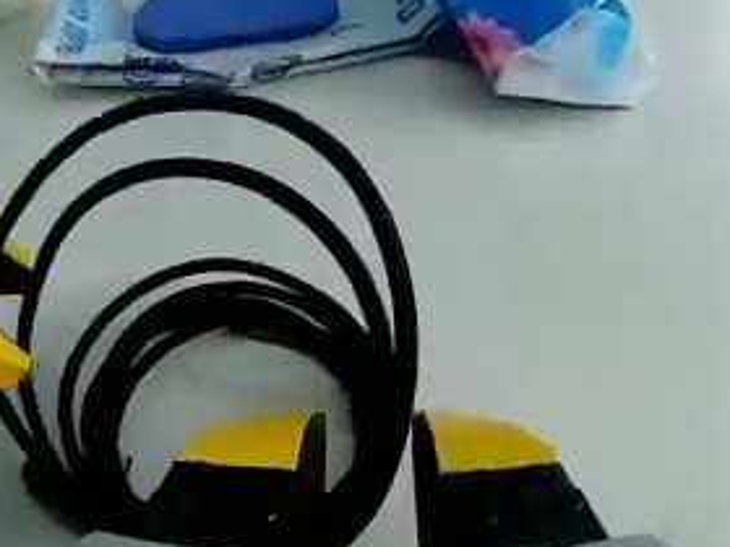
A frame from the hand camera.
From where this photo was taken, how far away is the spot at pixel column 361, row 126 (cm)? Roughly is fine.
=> I'd estimate 25 cm.
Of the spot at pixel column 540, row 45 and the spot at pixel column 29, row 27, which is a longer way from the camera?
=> I'd go with the spot at pixel column 29, row 27.
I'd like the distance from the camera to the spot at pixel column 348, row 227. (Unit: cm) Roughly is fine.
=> 22 cm or so.
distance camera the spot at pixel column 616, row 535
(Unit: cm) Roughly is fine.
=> The camera is 16 cm from the spot at pixel column 616, row 535.
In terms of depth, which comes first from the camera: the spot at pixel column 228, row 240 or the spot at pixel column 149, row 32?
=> The spot at pixel column 228, row 240 is closer to the camera.
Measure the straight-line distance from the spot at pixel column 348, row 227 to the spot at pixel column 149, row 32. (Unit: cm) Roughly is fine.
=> They're about 16 cm apart.
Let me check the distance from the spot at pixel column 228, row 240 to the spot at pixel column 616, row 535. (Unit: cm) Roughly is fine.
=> My estimate is 18 cm.
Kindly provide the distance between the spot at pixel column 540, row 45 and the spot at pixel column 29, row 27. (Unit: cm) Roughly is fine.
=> Roughly 30 cm.
